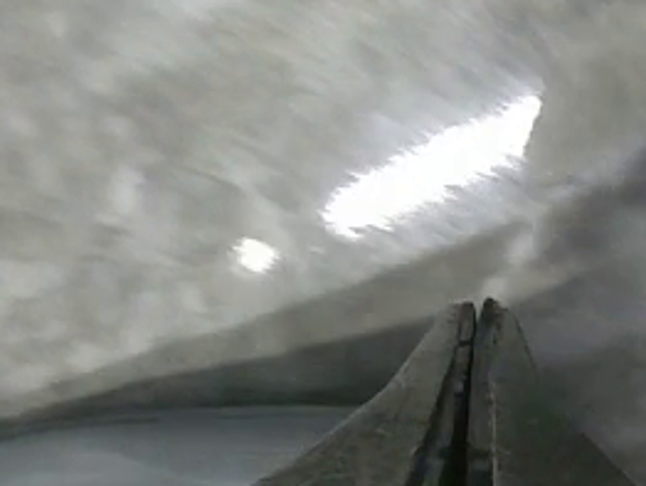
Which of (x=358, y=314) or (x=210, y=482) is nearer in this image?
(x=358, y=314)

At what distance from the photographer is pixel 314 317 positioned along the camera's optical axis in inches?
7.64

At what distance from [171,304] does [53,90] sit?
0.163 feet

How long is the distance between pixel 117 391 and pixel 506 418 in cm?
15.4

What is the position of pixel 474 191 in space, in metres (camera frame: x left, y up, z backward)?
(-0.025, 0.009, -0.161)

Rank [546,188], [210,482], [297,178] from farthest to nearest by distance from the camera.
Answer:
1. [210,482]
2. [297,178]
3. [546,188]

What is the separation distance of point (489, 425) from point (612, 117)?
6.5 cm

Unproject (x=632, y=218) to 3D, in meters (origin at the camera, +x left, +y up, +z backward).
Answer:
(-0.050, 0.004, -0.151)

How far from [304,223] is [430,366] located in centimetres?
7.0

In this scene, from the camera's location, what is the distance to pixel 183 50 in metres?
0.168

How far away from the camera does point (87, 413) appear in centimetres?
24.5

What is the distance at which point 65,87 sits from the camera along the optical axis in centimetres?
18.4

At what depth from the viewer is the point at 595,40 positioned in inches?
5.34

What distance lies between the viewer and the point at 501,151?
15.4 centimetres

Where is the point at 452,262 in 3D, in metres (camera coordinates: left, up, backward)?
(-0.023, -0.004, -0.172)

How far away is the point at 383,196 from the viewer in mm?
169

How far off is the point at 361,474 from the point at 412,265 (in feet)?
0.305

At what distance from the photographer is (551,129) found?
5.80 inches

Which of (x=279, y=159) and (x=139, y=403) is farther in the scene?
(x=139, y=403)

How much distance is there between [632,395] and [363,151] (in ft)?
0.219

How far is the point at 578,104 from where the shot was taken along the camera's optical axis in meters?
0.143

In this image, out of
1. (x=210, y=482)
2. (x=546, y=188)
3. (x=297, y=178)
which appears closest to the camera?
(x=546, y=188)

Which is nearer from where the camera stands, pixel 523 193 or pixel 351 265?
pixel 523 193
